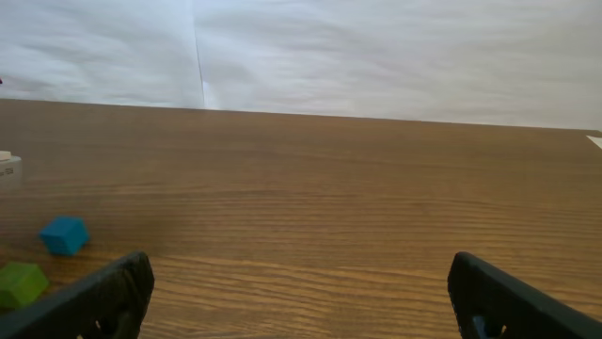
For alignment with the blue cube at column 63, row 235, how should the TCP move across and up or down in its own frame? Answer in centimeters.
left 23.7 centimeters / down 12.4 centimeters

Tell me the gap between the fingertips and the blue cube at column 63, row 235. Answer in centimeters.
about 31.1 centimeters

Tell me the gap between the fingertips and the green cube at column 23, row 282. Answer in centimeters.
about 28.4 centimeters

